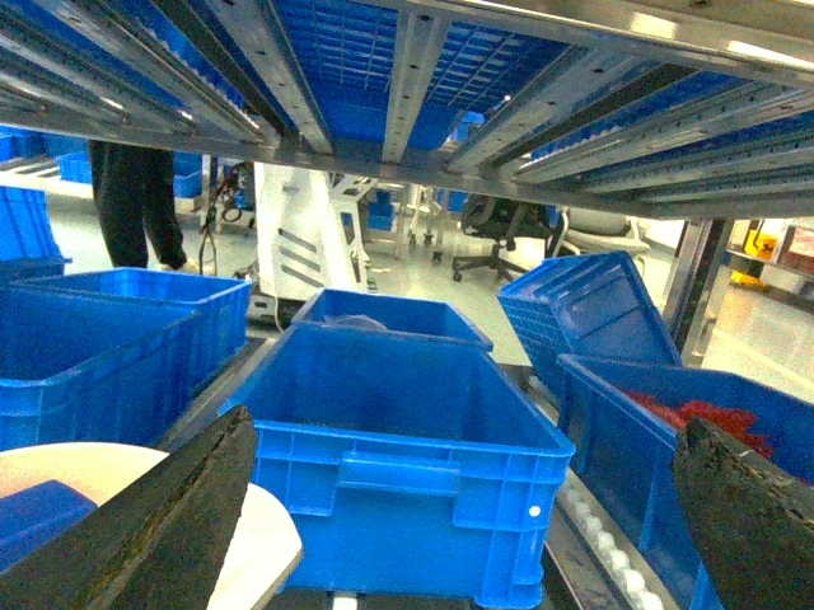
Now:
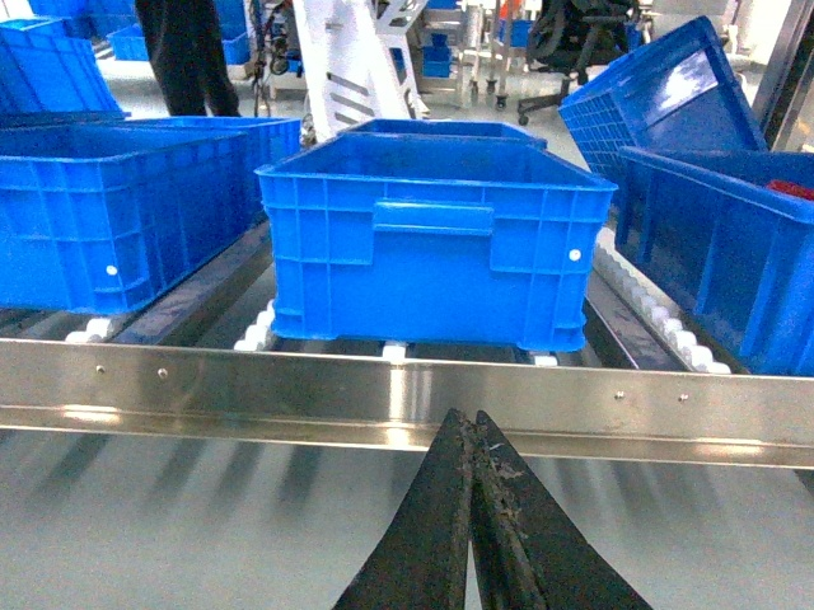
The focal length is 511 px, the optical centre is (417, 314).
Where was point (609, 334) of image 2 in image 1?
[565, 586]
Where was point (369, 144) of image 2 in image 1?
[324, 336]
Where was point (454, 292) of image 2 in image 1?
[414, 545]
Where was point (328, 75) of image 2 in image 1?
[279, 231]
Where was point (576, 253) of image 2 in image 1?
[536, 509]
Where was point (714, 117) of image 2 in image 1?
[637, 333]
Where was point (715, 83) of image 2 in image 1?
[637, 305]
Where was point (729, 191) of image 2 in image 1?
[669, 443]
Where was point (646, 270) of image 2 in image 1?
[589, 481]
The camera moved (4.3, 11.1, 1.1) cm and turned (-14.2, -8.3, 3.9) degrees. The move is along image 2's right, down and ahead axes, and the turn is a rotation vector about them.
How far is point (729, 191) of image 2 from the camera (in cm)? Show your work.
Match in image 1: (669, 443)
Lens distortion: small
Corrected for the turn = (669, 443) rotated by (14.2, 8.3, -3.9) degrees = (765, 298)
Parallax in y = 298 - 191 = 107 px
Pixels from centre = 298 - 314 = -16 px
Depth = (focal length * move down - pixels from centre * move ahead) / parallax = (511 * 11.1 - (-16) * 1.1) / 107 = (5672.1 - (-17.6)) / 107 = 5689.7 / 107 = 53.2 cm
